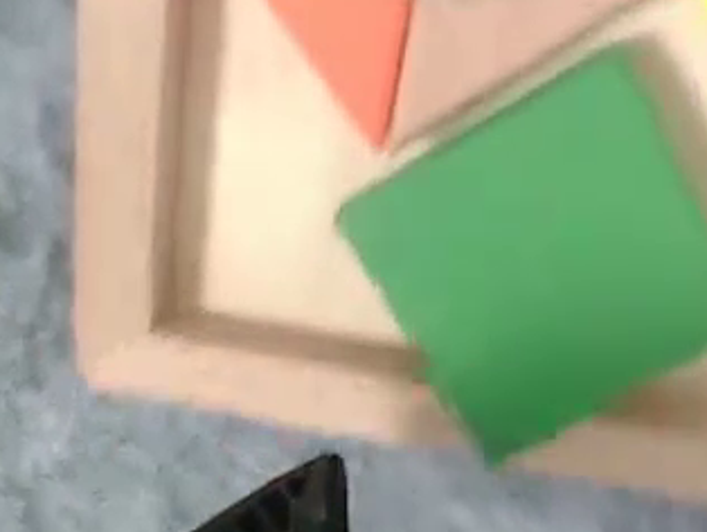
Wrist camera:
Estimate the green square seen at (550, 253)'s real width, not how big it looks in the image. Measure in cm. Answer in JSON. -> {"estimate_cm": 3.8}
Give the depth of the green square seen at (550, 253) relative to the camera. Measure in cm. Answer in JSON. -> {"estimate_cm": 12.0}
